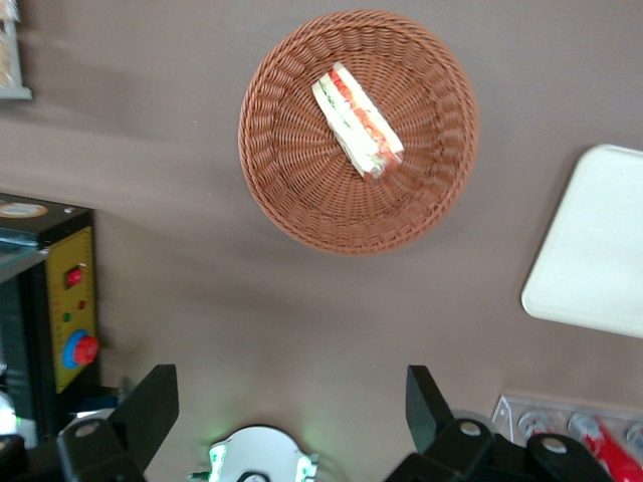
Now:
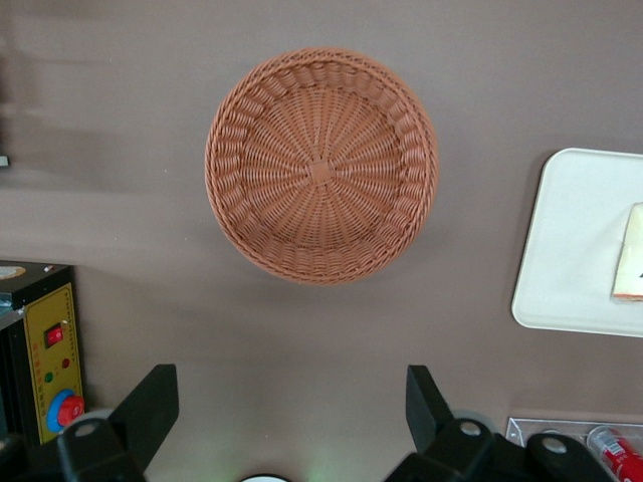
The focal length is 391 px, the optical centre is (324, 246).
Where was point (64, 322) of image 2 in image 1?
[83, 265]
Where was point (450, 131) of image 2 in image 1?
[491, 113]
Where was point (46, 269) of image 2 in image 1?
[67, 211]
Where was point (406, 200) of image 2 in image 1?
[437, 180]
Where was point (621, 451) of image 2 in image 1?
[600, 437]
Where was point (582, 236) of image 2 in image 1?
[602, 234]
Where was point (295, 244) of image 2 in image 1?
[320, 211]
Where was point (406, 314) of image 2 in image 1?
[418, 291]
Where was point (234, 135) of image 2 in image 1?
[272, 93]
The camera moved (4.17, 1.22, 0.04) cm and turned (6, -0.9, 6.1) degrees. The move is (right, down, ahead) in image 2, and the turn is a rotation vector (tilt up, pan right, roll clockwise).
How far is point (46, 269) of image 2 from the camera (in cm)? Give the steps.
Match in image 1: (67, 211)
Lens distortion: small
With the camera's turn undone = (67, 211) rotated by (-6, 0.9, -6.1) degrees = (76, 279)
Parallax in x = 76 - 46 = 30 px
Pixels from centre = 76 - 324 = -248 px
Depth = (focal length * move right - pixels from centre * move ahead) / parallax = (391 * 4.17 - (-248) * 0.04) / 30 = (1630.47 - (-9.92)) / 30 = 1640.39 / 30 = 54.7 cm
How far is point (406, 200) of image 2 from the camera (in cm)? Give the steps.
Match in image 1: (437, 180)
Lens distortion: small
With the camera's turn undone = (437, 180) rotated by (-6, 0.9, -6.1) degrees = (437, 209)
Parallax in x = 437 - 406 = 31 px
Pixels from centre = 437 - 324 = 113 px
Depth = (focal length * move right - pixels from centre * move ahead) / parallax = (391 * 4.17 - 113 * 0.04) / 31 = (1630.47 - 4.52) / 31 = 1625.95 / 31 = 52.5 cm
